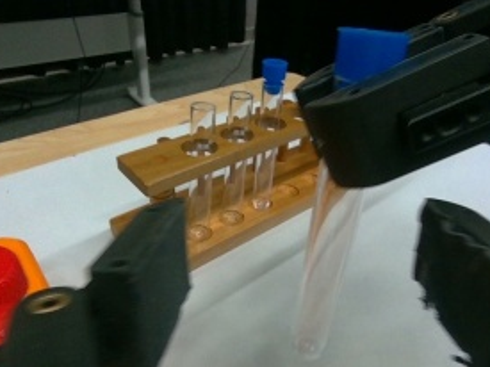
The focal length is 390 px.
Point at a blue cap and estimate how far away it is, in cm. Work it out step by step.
Location: (371, 50)
Opposite edges: (337, 56), (399, 61)
Size in the image = sqrt((399 - 337)^2 + (61 - 56)^2) = 62 px
Real size: about 1.4 cm
Distance from the camera = focal length * real size / size in the image = 390 * 1.4 / 62 = 8.8 cm
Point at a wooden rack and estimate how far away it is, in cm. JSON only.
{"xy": [157, 166], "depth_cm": 21.9}
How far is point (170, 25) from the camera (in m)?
2.227
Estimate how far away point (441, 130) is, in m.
0.081
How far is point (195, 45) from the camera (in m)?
2.419
